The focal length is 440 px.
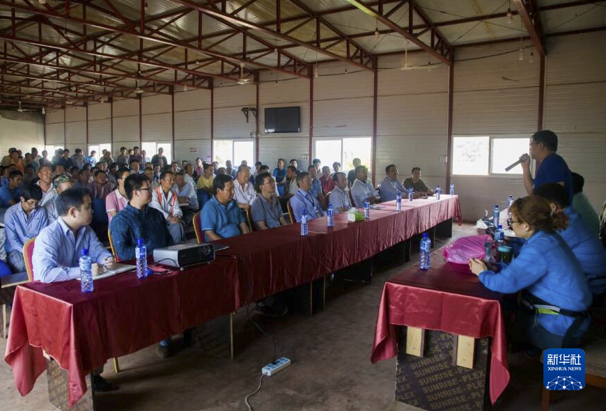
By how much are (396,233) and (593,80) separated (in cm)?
605

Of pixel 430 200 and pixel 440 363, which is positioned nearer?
pixel 440 363

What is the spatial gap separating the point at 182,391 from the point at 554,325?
2209 millimetres

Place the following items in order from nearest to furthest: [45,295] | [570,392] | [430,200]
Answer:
[45,295], [570,392], [430,200]

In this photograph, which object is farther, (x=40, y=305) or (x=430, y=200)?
(x=430, y=200)

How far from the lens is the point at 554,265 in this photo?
7.39 feet

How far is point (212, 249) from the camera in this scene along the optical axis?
290 centimetres

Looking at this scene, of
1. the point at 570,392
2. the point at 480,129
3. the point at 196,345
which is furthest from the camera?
the point at 480,129

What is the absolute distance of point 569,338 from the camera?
7.60 ft

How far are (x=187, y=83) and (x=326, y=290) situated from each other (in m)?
11.6

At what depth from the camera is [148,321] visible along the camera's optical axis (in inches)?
97.7

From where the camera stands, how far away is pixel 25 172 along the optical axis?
9.45 metres

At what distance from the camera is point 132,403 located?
8.45 ft

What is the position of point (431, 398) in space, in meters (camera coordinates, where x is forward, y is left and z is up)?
(2.50, -0.74, -1.10)

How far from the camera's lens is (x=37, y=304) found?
2289mm

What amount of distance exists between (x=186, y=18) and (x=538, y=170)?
8.08m

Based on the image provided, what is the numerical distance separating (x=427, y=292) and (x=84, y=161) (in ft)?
49.5

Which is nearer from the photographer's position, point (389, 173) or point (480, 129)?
point (389, 173)

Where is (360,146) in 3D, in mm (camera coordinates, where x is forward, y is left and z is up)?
(11539, -1523, 1560)

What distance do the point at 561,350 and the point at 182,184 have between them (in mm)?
6460

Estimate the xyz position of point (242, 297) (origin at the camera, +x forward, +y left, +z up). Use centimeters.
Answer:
(313, 43, -66)

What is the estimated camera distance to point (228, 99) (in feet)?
45.5

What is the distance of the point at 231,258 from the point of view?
3.04 meters
